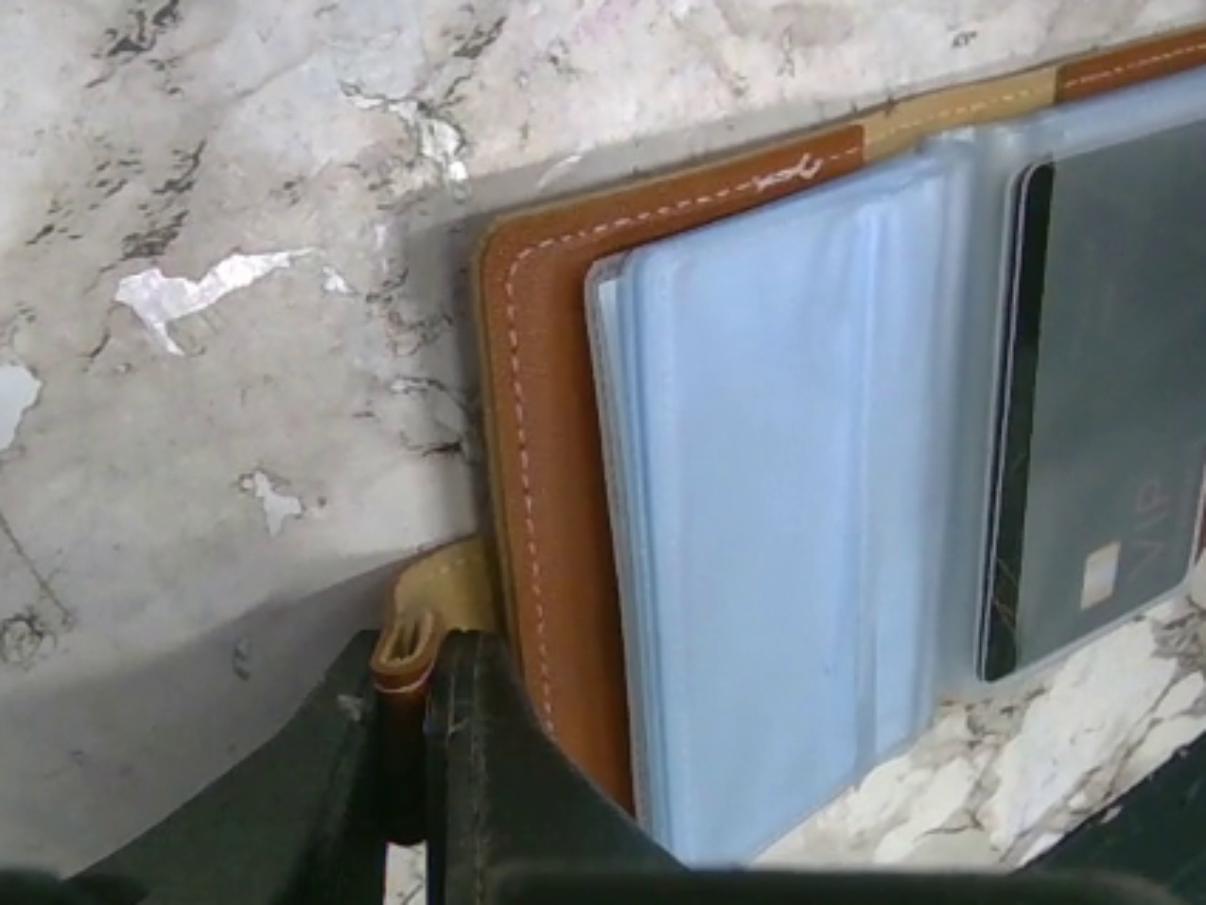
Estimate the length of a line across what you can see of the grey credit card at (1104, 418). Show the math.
True span: about 8.3 cm
Endpoints: (1075, 642), (1142, 138)
Apparent span = sqrt((1142 - 1075)^2 + (642 - 138)^2) = 508 px
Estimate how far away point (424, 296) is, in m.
0.14
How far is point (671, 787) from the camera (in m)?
0.17
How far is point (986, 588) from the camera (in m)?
0.19
